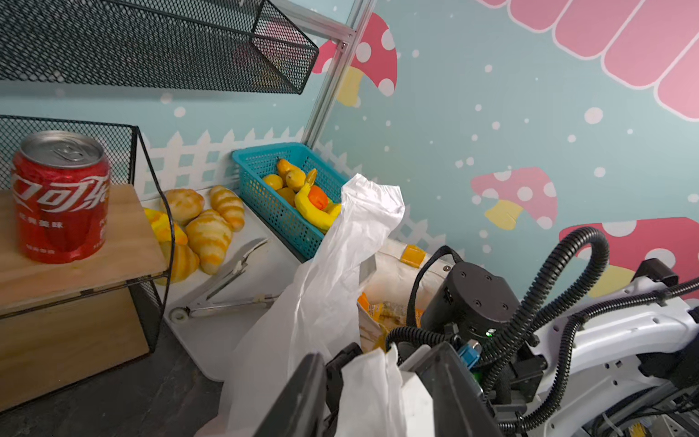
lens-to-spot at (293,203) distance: 78.1 cm.
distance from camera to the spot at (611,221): 59.3 cm.
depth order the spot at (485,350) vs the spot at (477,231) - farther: The spot at (477,231).
